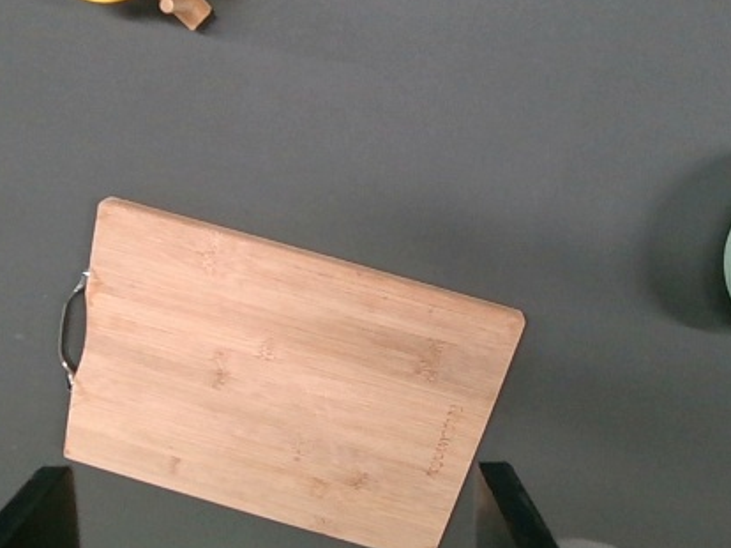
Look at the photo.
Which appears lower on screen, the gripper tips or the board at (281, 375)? the gripper tips
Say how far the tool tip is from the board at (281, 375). 37.8 cm
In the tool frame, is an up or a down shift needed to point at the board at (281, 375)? down
